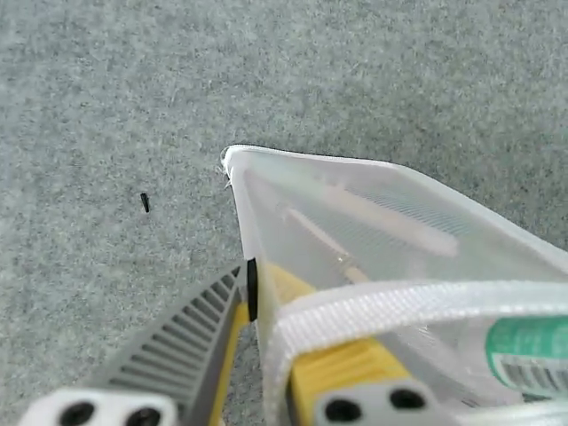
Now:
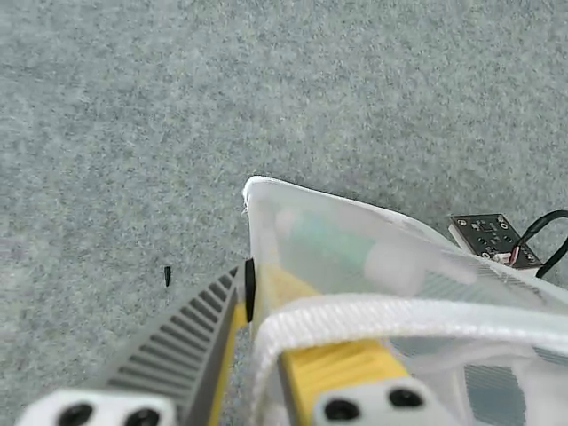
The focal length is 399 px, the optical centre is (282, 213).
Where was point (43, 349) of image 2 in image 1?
[43, 290]
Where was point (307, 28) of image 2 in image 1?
out of view
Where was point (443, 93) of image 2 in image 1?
out of view
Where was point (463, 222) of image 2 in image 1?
moved
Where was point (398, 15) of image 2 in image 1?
out of view
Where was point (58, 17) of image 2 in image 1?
out of view
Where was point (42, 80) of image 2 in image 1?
out of view
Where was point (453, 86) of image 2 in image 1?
out of view
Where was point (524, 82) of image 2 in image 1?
out of view
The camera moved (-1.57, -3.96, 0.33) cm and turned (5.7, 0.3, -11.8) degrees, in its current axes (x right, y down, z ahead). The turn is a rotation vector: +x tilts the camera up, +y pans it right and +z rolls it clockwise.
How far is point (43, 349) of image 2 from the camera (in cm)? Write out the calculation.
In image 1: (43, 290)
Lens distortion: small
With the camera's turn undone = (43, 290) rotated by (-5.7, -0.3, 11.8) degrees = (21, 280)
Shift in y = 280 - 349 = -69 px
Pixels from centre = 280 - 213 = 67 px
Depth = (focal length × move down - pixels from centre × move ahead) / shift = (399 × (-3.96) - 67 × 0.33) / (-69) = (-1580.04 - 22.11) / (-69) = -1602.15 / (-69) = 23.2 cm
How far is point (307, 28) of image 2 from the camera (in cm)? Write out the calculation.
In image 1: out of view, so can't triangulate
Depth ≈ 29.1 cm
